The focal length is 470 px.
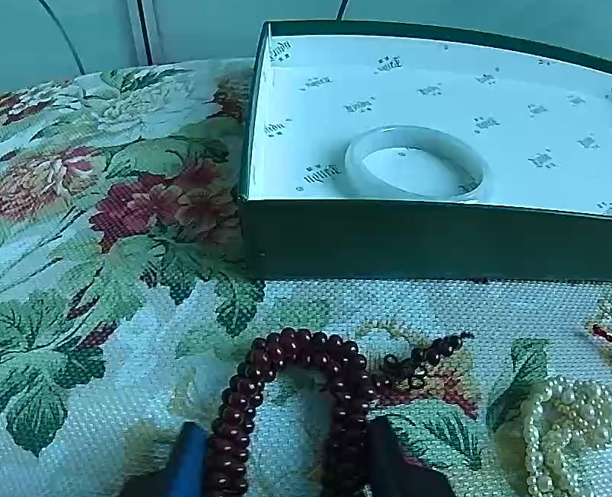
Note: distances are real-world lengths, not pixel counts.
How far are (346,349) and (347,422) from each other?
2.4 centimetres

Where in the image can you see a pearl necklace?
(566, 440)

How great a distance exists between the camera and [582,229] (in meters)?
0.149

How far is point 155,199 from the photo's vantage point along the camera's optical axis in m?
0.207

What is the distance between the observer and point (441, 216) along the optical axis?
0.480 feet

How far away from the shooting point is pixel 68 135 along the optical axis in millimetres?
265

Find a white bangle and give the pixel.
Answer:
[414,163]

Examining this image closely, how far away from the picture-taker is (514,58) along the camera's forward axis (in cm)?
30.7

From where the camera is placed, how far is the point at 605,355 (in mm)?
146

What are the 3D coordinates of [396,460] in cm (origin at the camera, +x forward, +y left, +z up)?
(9.2, -2.0, -4.5)

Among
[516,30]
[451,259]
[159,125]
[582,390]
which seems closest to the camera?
[582,390]

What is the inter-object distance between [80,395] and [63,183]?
0.441 feet

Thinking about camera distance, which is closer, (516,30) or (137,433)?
(137,433)

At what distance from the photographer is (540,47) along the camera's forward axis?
30.1cm

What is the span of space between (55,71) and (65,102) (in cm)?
11.2

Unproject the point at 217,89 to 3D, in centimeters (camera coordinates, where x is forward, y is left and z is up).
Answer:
(29.4, 5.7, 10.7)

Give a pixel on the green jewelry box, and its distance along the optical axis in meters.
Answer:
(510,254), 0.159 meters

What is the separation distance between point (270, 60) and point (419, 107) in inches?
3.96

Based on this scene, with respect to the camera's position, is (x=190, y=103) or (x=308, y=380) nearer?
(x=308, y=380)

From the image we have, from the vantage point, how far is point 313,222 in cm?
14.9
